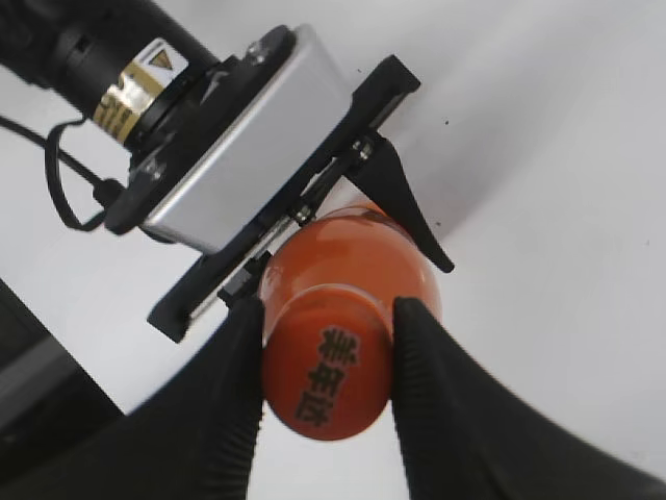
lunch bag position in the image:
no lunch bag in view
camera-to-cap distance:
10.2 centimetres
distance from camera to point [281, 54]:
13.9 centimetres
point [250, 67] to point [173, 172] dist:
3.6 centimetres
